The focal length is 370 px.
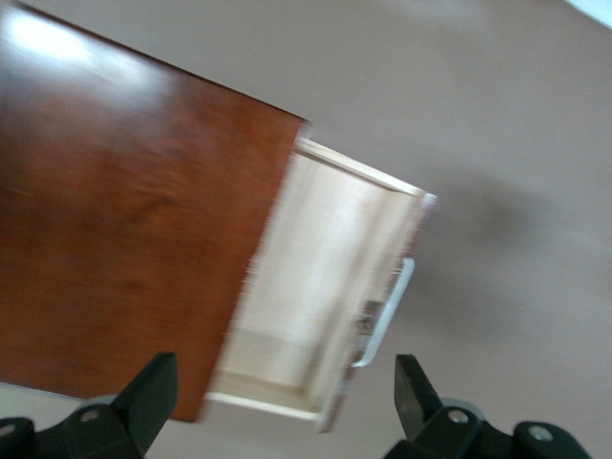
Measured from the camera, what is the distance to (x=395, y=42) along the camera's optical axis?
0.555m

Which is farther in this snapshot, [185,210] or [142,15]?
[142,15]

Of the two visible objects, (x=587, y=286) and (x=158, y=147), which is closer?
(x=158, y=147)

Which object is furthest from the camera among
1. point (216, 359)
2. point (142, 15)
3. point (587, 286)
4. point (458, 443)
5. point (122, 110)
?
point (587, 286)

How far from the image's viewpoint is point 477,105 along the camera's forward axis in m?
0.595

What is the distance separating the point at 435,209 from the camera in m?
0.620

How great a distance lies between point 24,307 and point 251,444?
0.467 m

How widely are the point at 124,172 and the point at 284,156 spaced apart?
0.146 meters

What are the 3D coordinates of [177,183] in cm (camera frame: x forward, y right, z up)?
(34.4, -12.2, 4.7)

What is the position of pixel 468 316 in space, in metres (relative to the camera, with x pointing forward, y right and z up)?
(0.671, 0.289, -0.150)

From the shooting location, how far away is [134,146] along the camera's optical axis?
1.089ft

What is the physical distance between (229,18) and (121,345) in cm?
44.4

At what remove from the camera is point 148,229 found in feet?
1.143

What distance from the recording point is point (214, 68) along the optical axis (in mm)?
524

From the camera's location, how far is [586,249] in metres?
0.682

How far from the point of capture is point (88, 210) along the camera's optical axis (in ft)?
1.106

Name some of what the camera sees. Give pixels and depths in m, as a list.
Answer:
- drawer [316,277]: 0.603 m

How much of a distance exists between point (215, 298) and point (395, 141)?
37.9 cm
